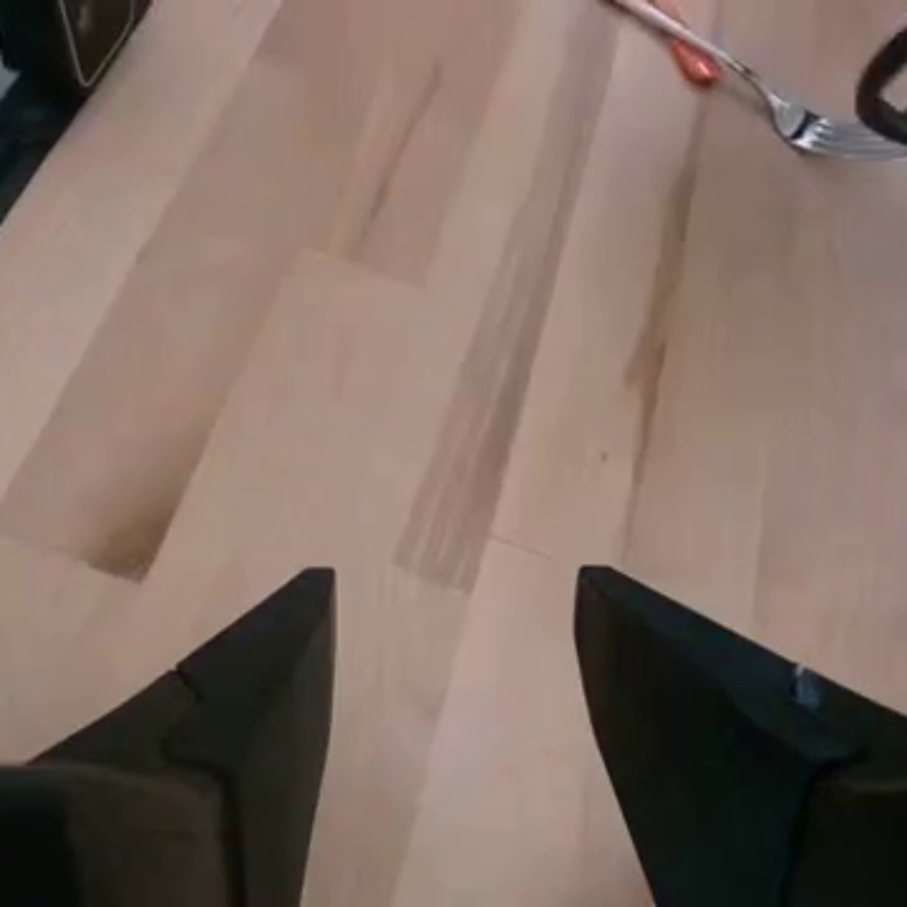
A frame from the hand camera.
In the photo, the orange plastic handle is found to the right of the gripper.
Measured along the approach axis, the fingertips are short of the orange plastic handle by 31.9 cm.
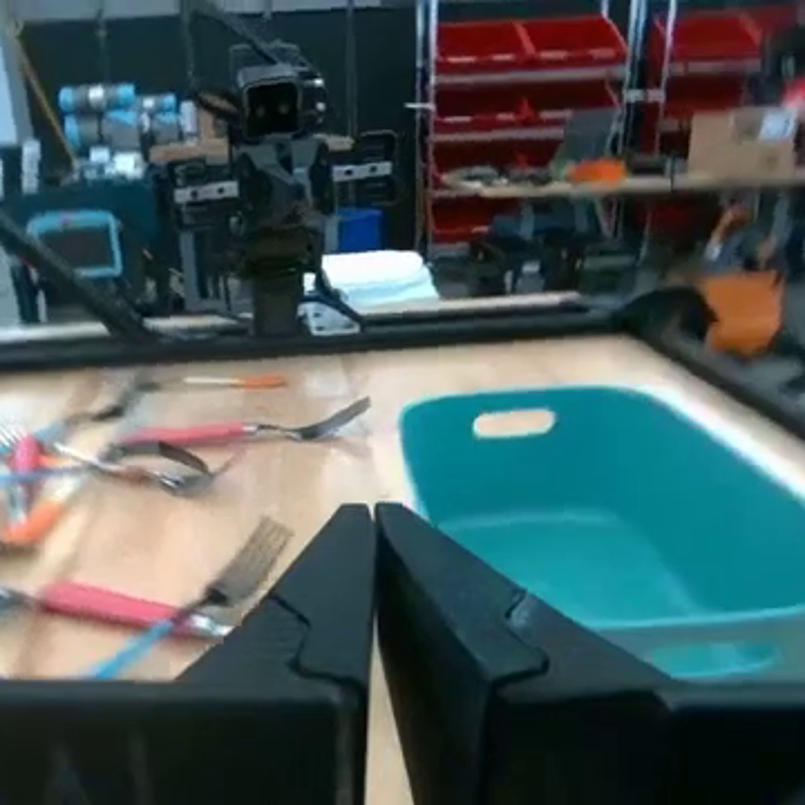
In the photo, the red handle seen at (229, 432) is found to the left of the gripper.
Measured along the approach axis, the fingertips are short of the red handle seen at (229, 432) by 41.1 cm.
